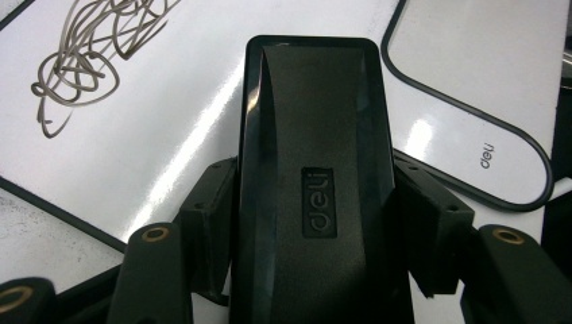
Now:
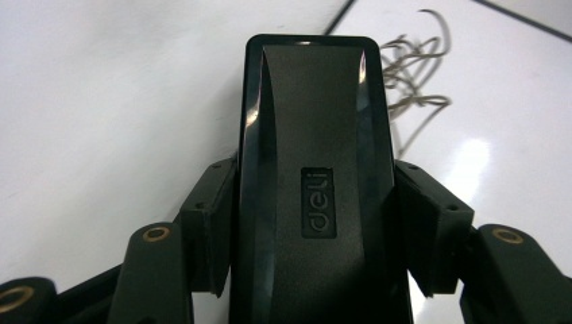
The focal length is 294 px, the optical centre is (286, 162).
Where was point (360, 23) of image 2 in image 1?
out of view
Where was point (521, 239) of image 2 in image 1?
on the gripper
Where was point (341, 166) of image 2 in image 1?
moved
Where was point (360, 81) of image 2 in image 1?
moved
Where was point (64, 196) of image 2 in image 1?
out of view
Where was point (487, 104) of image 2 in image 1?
out of view
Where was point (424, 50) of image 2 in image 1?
out of view
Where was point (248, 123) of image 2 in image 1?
moved
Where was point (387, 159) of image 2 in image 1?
on the gripper
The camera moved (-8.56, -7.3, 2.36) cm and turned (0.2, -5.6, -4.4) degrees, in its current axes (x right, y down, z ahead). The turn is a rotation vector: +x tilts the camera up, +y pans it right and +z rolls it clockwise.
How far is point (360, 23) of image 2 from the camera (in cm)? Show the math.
Match in image 1: out of view, so can't triangulate
Estimated depth ≈ 14.8 cm
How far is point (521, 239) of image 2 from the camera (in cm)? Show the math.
Match in image 1: it moves with the camera, so can't triangulate
Estimated depth ≈ 6.1 cm
